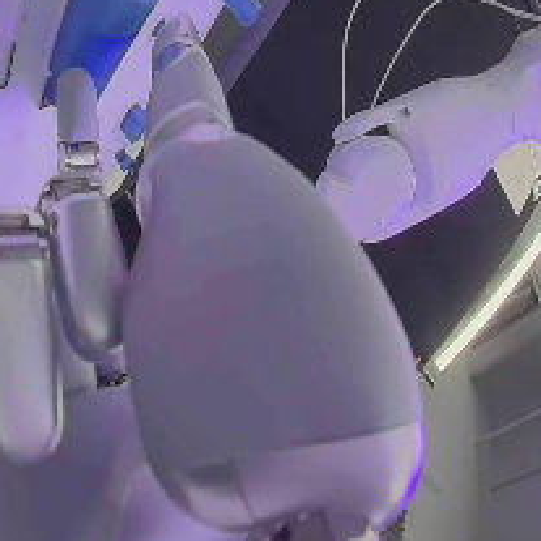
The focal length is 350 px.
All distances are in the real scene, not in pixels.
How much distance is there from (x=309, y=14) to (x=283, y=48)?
80 mm

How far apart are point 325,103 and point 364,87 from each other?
0.087m

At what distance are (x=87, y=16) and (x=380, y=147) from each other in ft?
0.976

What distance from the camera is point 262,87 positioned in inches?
28.51

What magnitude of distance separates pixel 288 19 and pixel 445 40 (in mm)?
331

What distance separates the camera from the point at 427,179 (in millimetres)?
362

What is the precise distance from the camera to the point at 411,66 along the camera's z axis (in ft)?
2.194

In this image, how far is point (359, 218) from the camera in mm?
336

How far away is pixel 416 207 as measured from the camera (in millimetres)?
372

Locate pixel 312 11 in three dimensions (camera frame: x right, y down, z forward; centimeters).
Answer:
(10.7, -40.5, 64.1)

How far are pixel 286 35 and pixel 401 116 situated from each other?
16.31 inches

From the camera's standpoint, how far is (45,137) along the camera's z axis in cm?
16.6

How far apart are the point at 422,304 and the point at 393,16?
75.2 cm

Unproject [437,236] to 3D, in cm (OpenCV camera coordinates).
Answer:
(52.6, -6.3, 108.2)

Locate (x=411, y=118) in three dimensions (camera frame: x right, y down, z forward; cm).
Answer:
(15.5, -11.8, 35.5)

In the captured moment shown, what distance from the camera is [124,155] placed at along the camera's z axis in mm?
295

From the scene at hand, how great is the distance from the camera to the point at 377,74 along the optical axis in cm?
68.3

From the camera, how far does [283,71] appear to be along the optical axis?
2.307 ft
